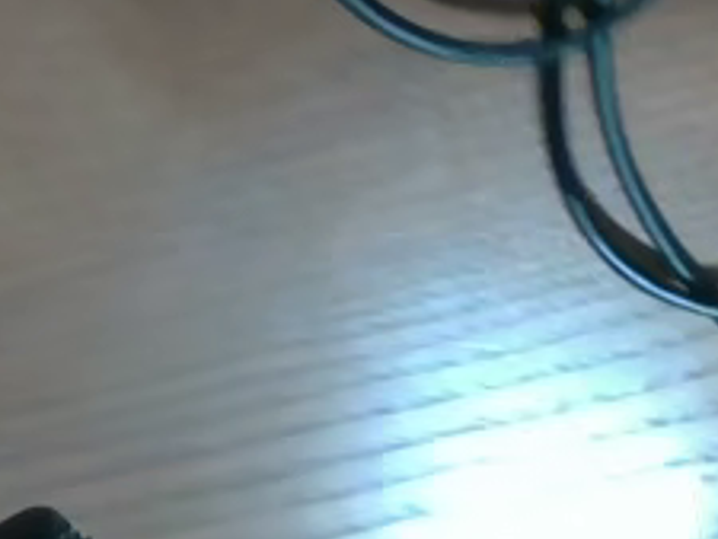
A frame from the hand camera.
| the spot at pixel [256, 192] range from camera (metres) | 0.209 |
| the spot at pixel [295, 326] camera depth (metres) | 0.215 |
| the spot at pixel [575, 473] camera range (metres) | 0.221 |
